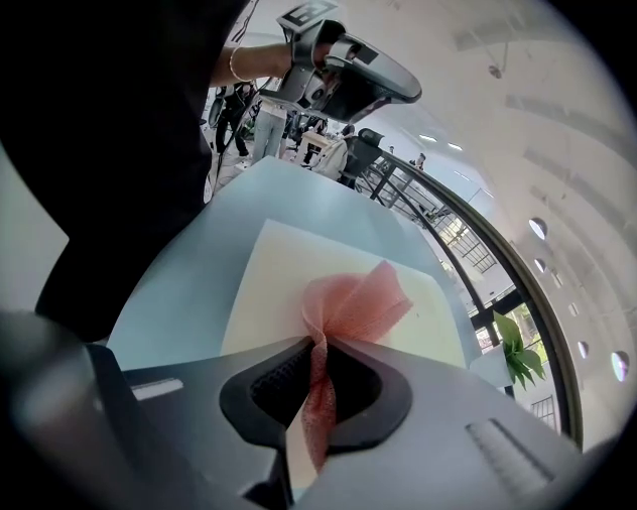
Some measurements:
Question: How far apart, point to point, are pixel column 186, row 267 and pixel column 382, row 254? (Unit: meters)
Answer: Around 0.392 m.

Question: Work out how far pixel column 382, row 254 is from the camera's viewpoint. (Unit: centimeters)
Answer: I'd say 37.2 cm.

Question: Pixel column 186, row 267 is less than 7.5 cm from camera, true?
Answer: No

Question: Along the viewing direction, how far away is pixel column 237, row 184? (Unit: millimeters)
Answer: 312 mm from the camera.

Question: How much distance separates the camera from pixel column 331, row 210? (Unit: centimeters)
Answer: About 41.2 cm.

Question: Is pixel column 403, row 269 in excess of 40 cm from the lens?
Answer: No

